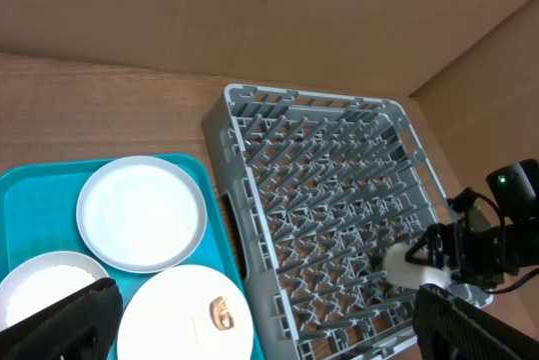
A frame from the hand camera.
[request] Would you say the bowl at pixel column 58, row 258 is less than 23 inches from the gripper's fingertips? (Y/N)
[reply] Y
